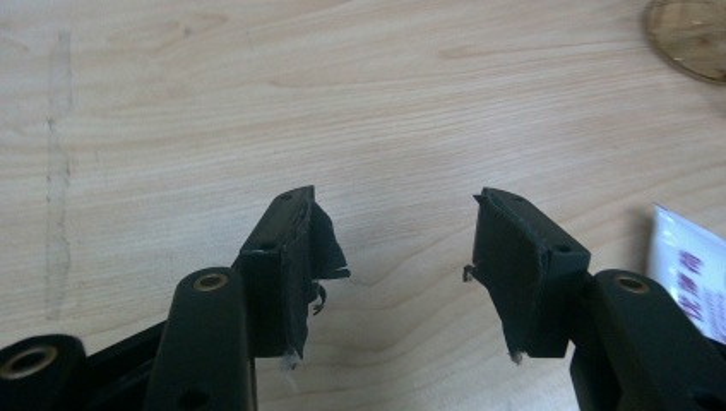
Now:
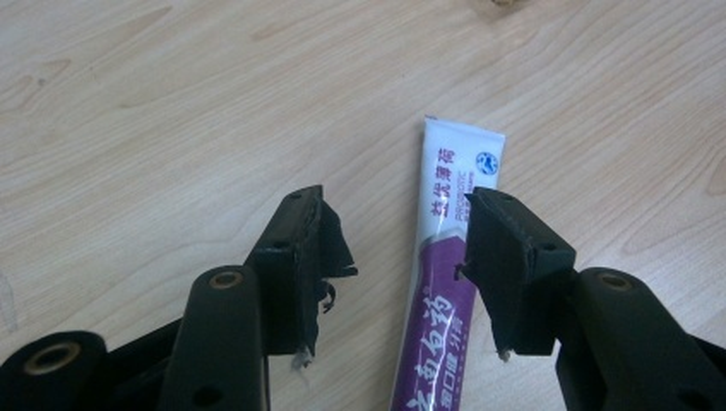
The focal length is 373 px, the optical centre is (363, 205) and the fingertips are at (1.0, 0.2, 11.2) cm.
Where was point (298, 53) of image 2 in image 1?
[492, 86]
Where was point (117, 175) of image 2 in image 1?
[245, 157]
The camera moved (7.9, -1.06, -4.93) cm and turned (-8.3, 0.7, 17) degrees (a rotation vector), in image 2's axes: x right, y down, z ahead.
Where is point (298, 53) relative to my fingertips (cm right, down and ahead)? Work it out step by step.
Match in image 1: (492, 86)
Lens distortion: small
Corrected for the turn = (492, 86) rotated by (8.3, -0.7, -17) degrees = (444, -11)
Parallax in x = 444 − 298 = 146 px
Pixels from centre = 444 − 363 = 81 px
Depth = (focal length × move right − pixels from centre × move ahead) / parallax = (373 × 7.9 − 81 × (-4.93)) / 146 = (2946.7 − (-399.33)) / 146 = 3346.03 / 146 = 22.9 cm
Right of the camera = (x − centre x) × depth / focal length = (298 − 363) × 22.9 / 373 = -4.0 cm
Down from the camera = (y − centre y) × depth / focal length = (53 − 205) × 22.9 / 373 = -9.3 cm
From the fingertips = (right, down, depth) − fingertips = (-4.0, -9.3, 22.9) − (1.0, 0.2, 11.2) = (-5.0, -9.5, 11.7) cm
If I closed now, would that point be between the fingertips? no
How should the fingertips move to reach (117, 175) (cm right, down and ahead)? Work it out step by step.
Match in image 1: (245, 157)
Lens distortion: small
Corrected for the turn = (245, 157) rotated by (8.3, -0.7, -17) degrees = (220, 140)
Parallax in x = 220 − 117 = 103 px
Pixels from centre = 220 − 363 = -143 px
Depth = (focal length × move right − pixels from centre × move ahead) / parallax = (373 × 7.9 − (-143) × (-4.93)) / 103 = (2946.7 − 704.99) / 103 = 2241.71 / 103 = 21.8 cm
Right of the camera ≈ -14.6 cm
Down from the camera ≈ -1.8 cm
From the fingertips = (right, down, depth) − fingertips = (-14.6, -1.8, 21.8) − (1.0, 0.2, 11.2) = (-15.6, -2.0, 10.6) cm
If I closed now, would that point be between the fingertips? no
